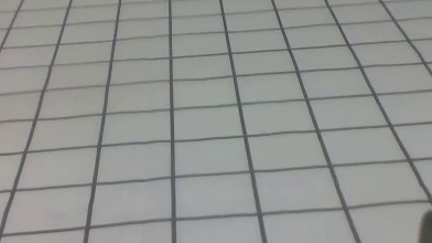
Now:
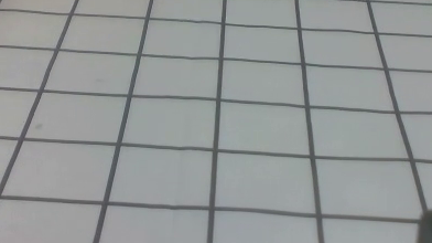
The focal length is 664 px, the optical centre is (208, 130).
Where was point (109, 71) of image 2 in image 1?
[66, 204]
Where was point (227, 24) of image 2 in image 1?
[176, 141]
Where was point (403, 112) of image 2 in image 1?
[351, 207]
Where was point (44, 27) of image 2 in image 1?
[0, 168]
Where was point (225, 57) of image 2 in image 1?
[177, 175]
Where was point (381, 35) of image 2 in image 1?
[323, 132]
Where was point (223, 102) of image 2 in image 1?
[178, 221]
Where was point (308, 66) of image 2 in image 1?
[256, 173]
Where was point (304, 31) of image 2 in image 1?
[250, 138]
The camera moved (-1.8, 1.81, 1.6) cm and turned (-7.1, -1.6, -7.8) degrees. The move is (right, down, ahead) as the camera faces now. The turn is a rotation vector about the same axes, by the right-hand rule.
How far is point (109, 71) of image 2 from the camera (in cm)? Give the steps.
In image 1: (66, 204)
Lens distortion: small
Without the rotation = (66, 204) rotated by (7.1, 1.6, 7.8) degrees = (83, 103)
Disparity in y = 103 − 71 = 32 px
Pixels from centre = 103 − 130 = -27 px
Depth = (focal length × move down − pixels from centre × move ahead) ÷ disparity = (664 × 1.81 − (-27) × 1.6) ÷ 32 = (1201.84 − (-43.2)) ÷ 32 = 1245.04 ÷ 32 = 38.9 cm
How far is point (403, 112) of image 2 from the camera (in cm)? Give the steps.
In image 1: (351, 207)
Lens distortion: small
Without the rotation = (351, 207) rotated by (7.1, 1.6, 7.8) degrees = (363, 145)
Disparity in x = 363 − 403 = -40 px
Pixels from centre = 363 − 208 = 155 px
Depth = (focal length × move right − pixels from centre × move ahead) ÷ disparity = (664 × (-1.8) − 155 × 1.6) ÷ (-40) = (-1195.2 − 248) ÷ (-40) = -1443.2 ÷ (-40) = 36.1 cm
